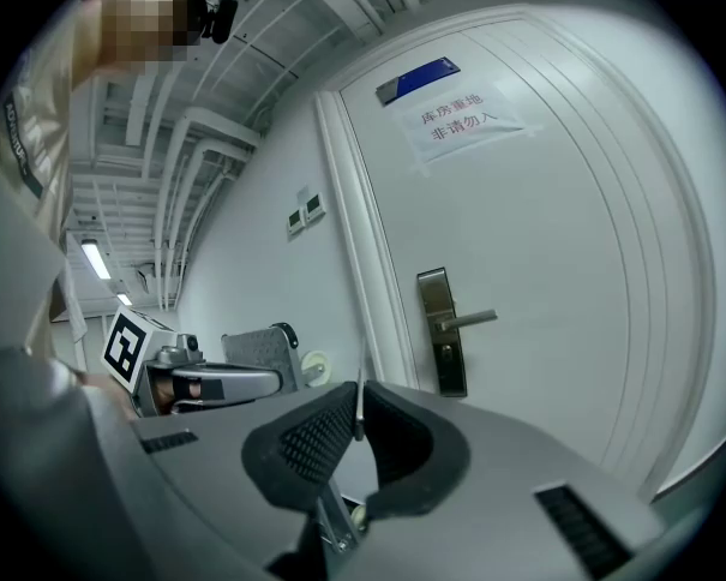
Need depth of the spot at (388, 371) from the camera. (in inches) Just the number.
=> 18.9
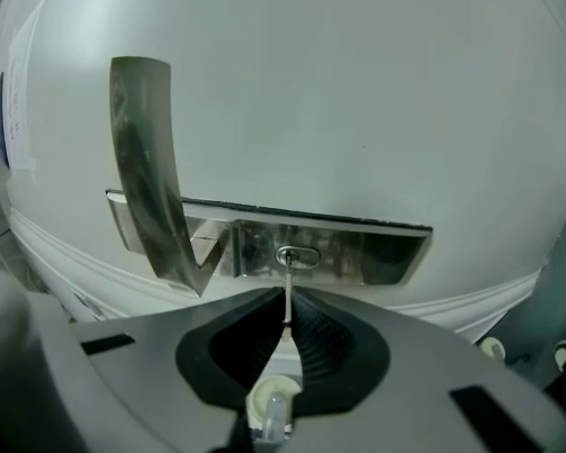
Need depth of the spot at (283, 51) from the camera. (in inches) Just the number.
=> 2.8
